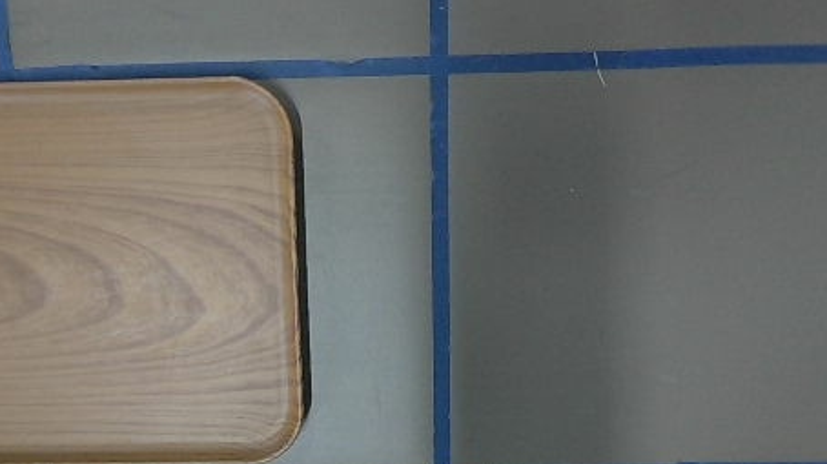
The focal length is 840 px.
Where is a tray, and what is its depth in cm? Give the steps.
Position in the image: (39, 272)
Endpoints: (40, 84), (44, 463)
Size in pixels = √((44 - 40)² + (463 - 84)²) = 379 px
True size ≈ 22.5 cm
Distance = focal length · true size / size in pixels = 840 · 22.5 / 379 = 49.9 cm
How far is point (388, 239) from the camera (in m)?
0.483
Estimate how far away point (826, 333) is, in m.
0.486
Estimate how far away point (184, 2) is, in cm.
46.4
